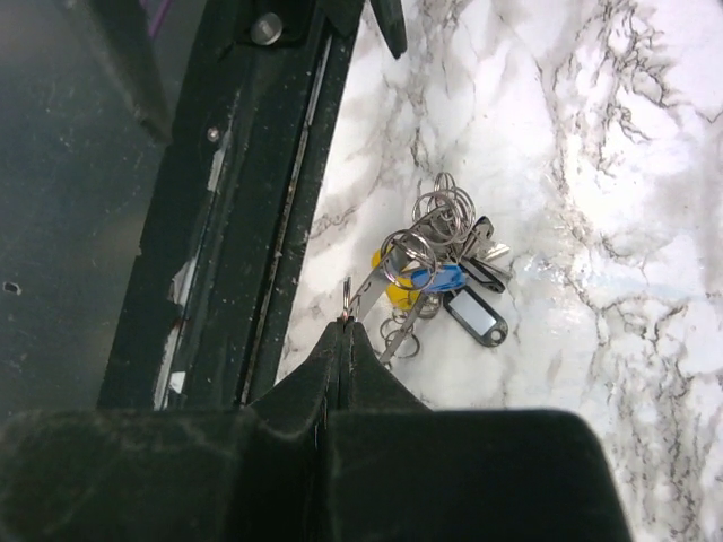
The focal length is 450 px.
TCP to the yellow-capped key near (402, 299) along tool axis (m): 0.096
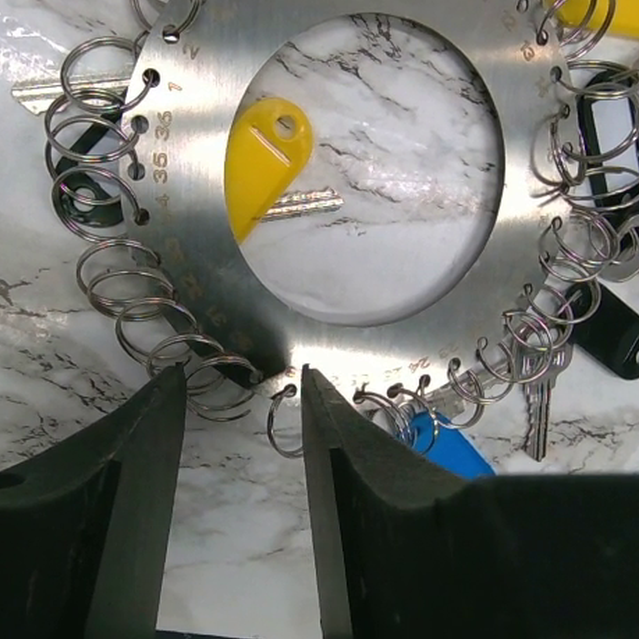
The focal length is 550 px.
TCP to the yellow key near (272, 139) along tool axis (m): 0.049
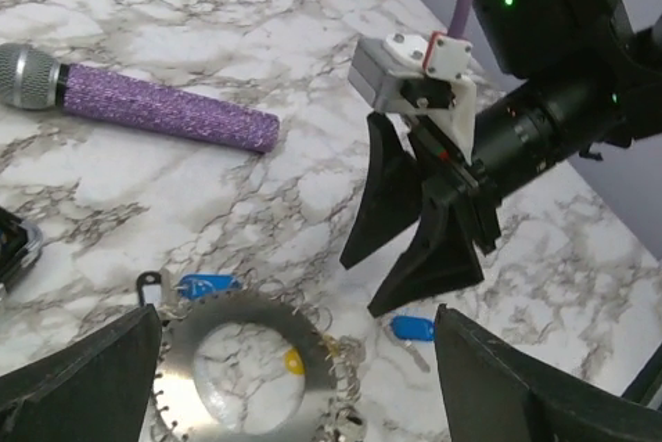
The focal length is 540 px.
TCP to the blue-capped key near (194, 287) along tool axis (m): 0.167
